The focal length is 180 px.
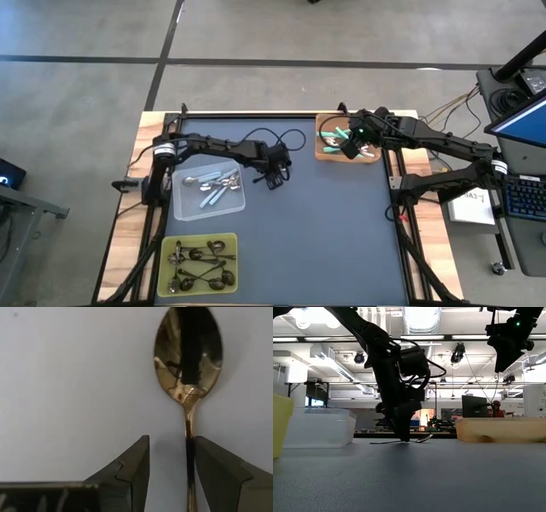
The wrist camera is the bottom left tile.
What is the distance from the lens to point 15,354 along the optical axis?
0.134 metres

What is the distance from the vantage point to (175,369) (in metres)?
0.099

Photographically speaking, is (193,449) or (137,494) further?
(193,449)

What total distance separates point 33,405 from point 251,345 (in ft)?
0.473

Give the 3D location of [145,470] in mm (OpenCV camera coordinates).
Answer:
(5, 28, 85)

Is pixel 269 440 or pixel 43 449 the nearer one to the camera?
pixel 269 440

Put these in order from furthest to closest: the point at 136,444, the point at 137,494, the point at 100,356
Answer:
1. the point at 100,356
2. the point at 136,444
3. the point at 137,494

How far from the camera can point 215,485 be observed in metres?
0.074

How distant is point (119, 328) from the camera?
0.391ft

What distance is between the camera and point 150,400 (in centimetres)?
11.5

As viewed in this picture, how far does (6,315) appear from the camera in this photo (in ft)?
0.444

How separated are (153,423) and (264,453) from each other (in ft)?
0.226

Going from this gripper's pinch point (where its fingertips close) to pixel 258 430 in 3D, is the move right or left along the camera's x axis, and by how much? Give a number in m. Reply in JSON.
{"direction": "right", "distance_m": 0.050}

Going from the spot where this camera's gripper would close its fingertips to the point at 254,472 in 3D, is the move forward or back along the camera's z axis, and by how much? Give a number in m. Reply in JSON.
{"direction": "back", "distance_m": 0.048}

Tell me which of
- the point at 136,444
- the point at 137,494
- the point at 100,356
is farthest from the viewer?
the point at 100,356

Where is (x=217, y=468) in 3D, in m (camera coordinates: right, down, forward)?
(0.033, 0.024, 0.071)

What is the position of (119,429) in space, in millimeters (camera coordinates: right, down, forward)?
(-10, 12, 118)

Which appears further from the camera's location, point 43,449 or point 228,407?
point 43,449

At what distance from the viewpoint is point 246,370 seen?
10.3 cm

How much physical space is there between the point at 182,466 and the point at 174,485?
0.52 inches

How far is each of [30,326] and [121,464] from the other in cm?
11.8

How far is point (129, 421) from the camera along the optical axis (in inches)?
4.61

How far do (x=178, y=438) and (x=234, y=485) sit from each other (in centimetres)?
5.3

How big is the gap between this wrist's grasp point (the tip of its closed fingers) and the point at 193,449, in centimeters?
1.3

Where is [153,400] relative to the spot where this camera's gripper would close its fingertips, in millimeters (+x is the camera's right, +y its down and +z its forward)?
(-11, -26, 7)

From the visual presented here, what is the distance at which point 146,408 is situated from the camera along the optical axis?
11.5 centimetres

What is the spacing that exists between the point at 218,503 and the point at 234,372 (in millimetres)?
74
